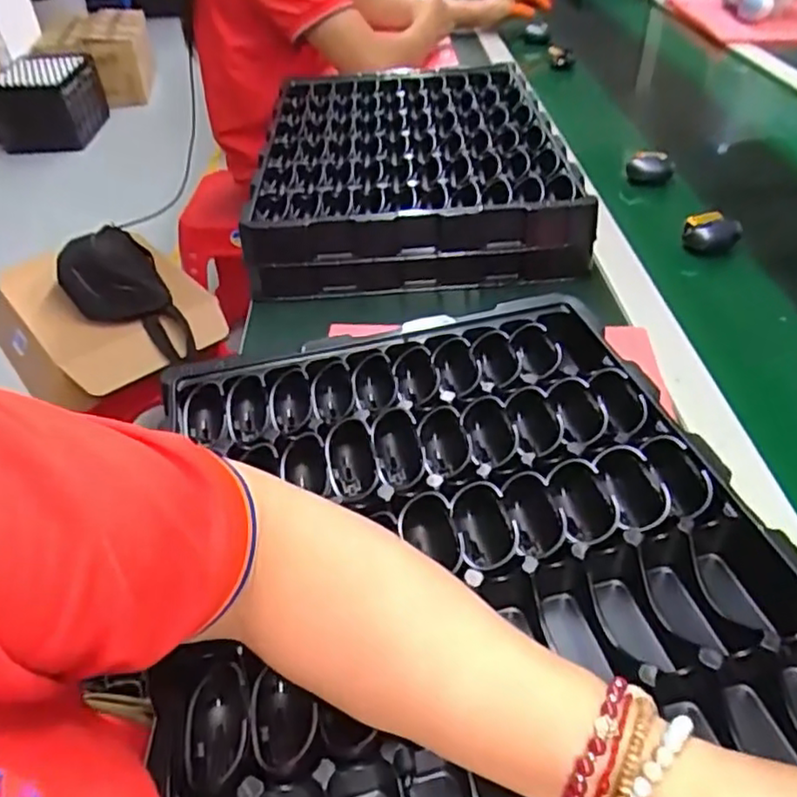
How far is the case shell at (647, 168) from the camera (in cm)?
79.8
